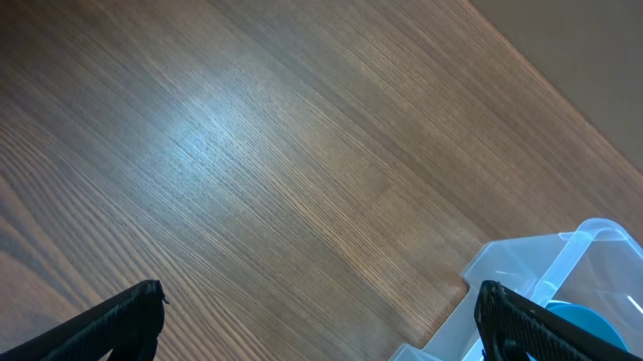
Q1. Checking alignment with the container at [601, 277]: does the arm go left or right?
A1. right

Q2. So how far away from us is the container at [601, 277] in this picture? A rough figure will do.
A2. 12 inches

